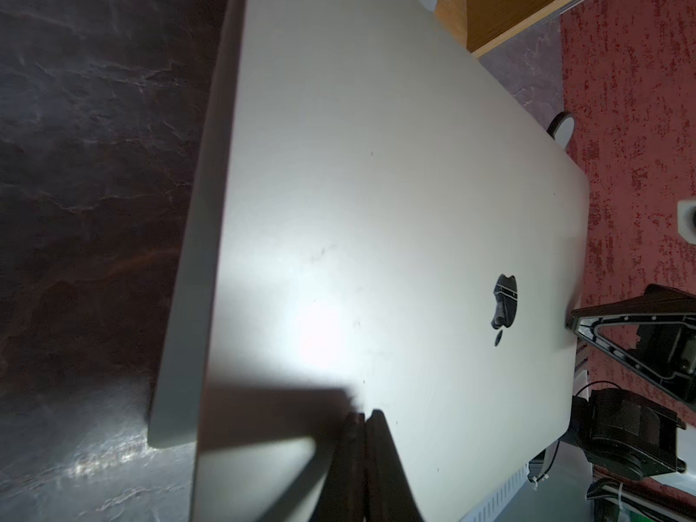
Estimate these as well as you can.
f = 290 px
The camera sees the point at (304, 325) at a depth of 83 millimeters.
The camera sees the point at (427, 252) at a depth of 115 millimeters.
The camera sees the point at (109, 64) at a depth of 157 millimeters.
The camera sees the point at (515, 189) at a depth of 164 millimeters.
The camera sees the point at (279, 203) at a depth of 78 millimeters.
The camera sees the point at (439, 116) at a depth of 118 millimeters.
